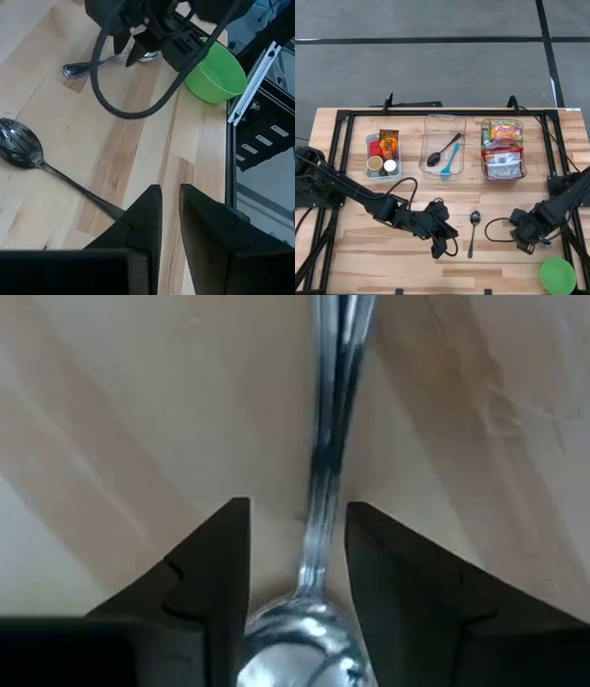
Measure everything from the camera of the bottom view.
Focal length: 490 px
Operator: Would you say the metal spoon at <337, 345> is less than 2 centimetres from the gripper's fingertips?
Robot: No.
